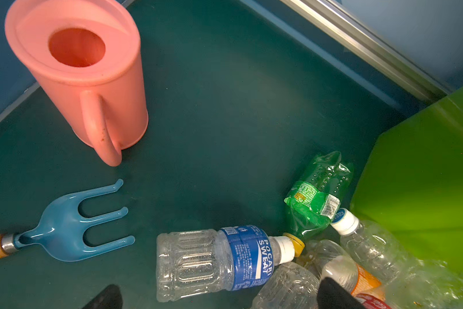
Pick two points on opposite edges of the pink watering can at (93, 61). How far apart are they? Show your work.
Real span ≈ 9.3 cm
Opposite edges: (48, 96), (137, 29)
Span in pixels = √((137 − 48)² + (96 − 29)²) = 111 px
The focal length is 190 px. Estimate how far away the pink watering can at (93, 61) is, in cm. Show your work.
Depth = focal length × real span / span in pixels = 190 × 9.3 / 111 = 15.9 cm
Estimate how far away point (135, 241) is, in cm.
23.3
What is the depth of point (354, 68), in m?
0.41
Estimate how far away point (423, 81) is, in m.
0.34
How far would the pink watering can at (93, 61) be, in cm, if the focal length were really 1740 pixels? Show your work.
Depth = focal length × real span / span in pixels = 1740 × 9.3 / 111 = 145.8 cm
